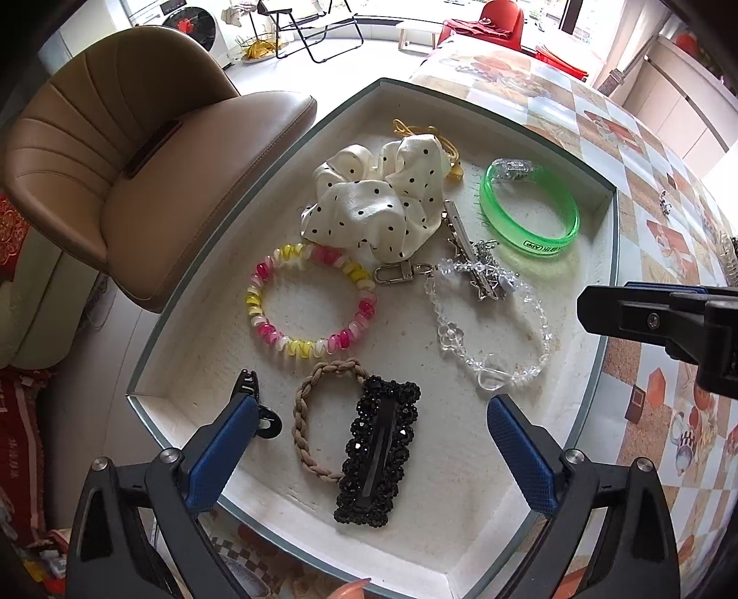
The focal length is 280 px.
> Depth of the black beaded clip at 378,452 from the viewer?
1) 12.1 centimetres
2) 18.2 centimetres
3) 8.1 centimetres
1) 12.1 centimetres
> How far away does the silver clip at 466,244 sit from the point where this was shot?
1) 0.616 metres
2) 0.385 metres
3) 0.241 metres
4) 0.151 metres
4) 0.151 metres
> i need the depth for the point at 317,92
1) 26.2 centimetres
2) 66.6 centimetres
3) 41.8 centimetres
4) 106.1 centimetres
4) 106.1 centimetres
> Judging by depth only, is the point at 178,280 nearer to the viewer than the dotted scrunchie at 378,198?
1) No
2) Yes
1) No
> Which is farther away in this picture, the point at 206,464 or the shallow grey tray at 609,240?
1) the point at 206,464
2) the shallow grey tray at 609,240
2) the shallow grey tray at 609,240
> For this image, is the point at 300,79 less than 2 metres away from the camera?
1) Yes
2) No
1) Yes
